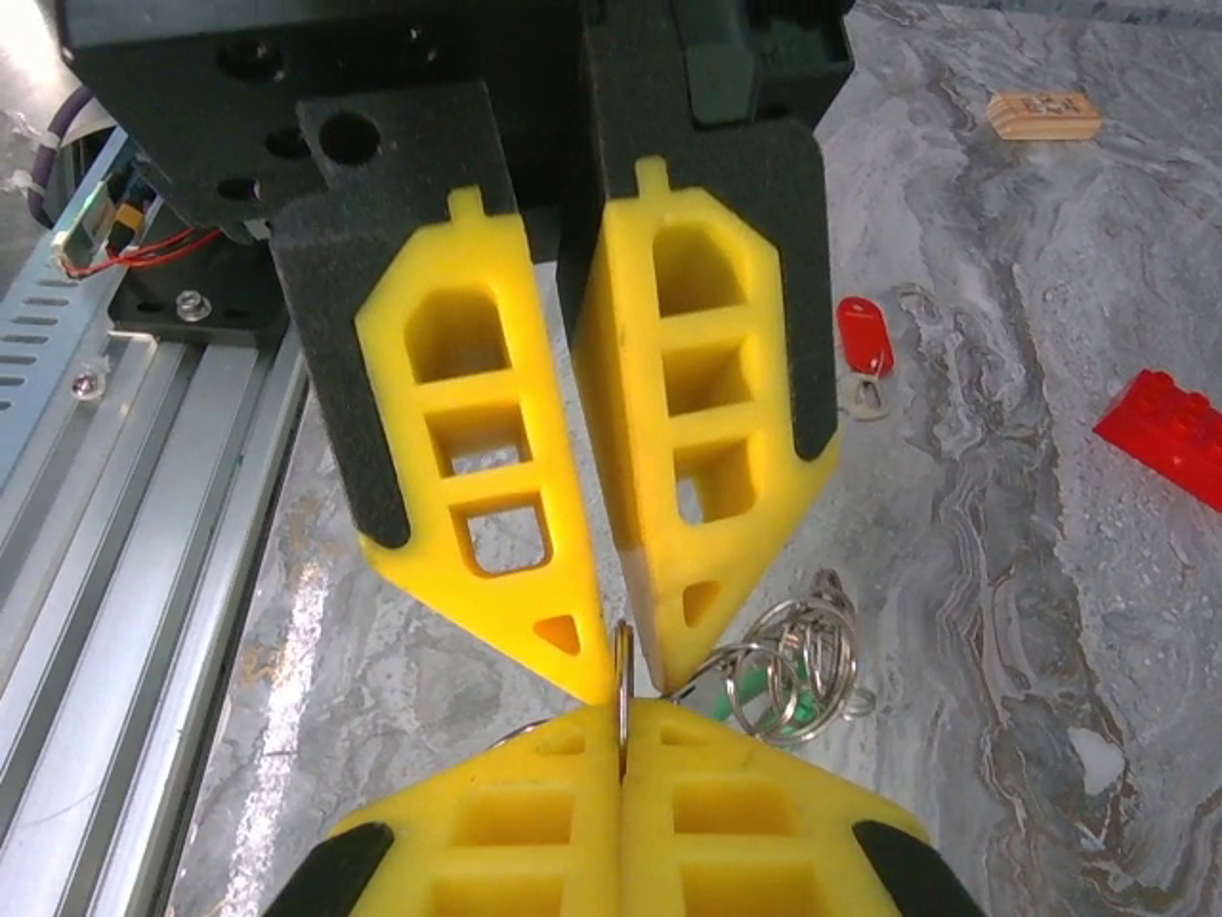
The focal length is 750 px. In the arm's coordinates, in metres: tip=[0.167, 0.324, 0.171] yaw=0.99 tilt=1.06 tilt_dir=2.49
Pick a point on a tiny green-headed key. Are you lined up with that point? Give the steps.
Tiny green-headed key: pixel (751, 692)
Going straight down, the gripper lands at: (554, 877)
Gap right in the image ≈ 0.061 m
Gap up in the image ≈ 0.052 m
Image right, in the arm's axes = (cos(yaw), sin(yaw)) = (cos(0.99), sin(0.99)) = (0.549, 0.836)
Image up, in the arm's axes = (-sin(yaw), cos(yaw)) = (-0.836, 0.549)
Move = gap right × image right + gap up × image up = 0.061 × (0.549, 0.836) + 0.052 × (-0.836, 0.549) = (-0.010, 0.080) m
Target = tip + move = (0.167, 0.324) + (-0.010, 0.080) = (0.157, 0.404) m
Distance to move = √((-0.010)² + 0.080²) = 0.081 m
Lined up (within 0.02 m)? 0.081 ≥ 0.02, so no
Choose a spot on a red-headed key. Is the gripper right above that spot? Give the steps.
Red-headed key: pixel (863, 344)
Going straight down, the gripper lands at: (554, 877)
Gap right in the image ≈ 0.133 m
Gap up in the image ≈ 0.214 m
Image right, in the arm's axes = (cos(yaw), sin(yaw)) = (cos(0.99), sin(0.99)) = (0.549, 0.836)
Image up, in the arm's axes = (-sin(yaw), cos(yaw)) = (-0.836, 0.549)
Move = gap right × image right + gap up × image up = 0.133 × (0.549, 0.836) + 0.214 × (-0.836, 0.549) = (-0.106, 0.229) m
Target = tip + move = (0.167, 0.324) + (-0.106, 0.229) = (0.061, 0.553) m
Distance to move = √((-0.106)² + 0.229²) = 0.252 m
Lined up (within 0.02 m)? 0.252 ≥ 0.02, so no
